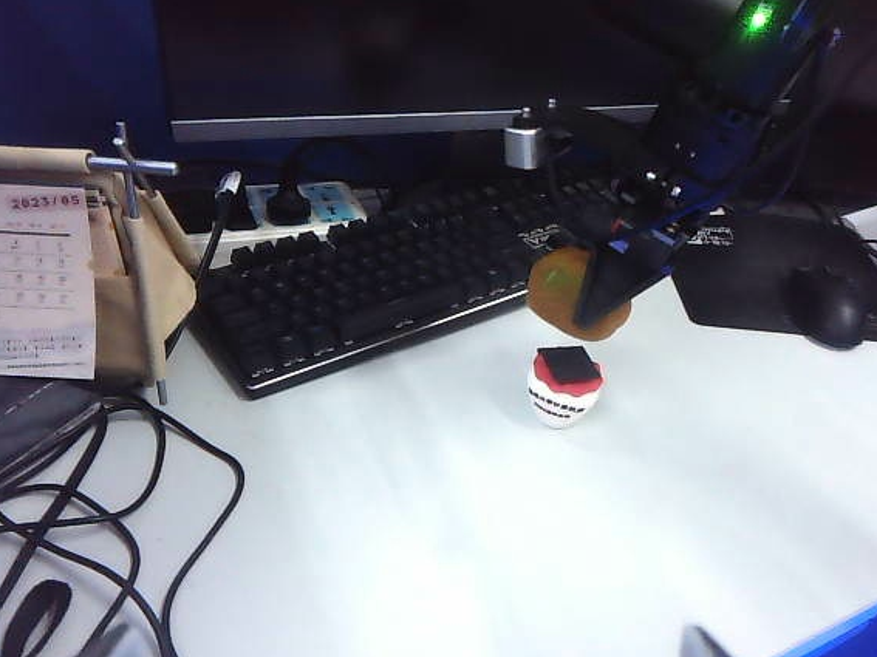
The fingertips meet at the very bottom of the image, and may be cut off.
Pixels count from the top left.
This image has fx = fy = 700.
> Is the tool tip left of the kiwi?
Yes.
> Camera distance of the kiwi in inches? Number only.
16.9
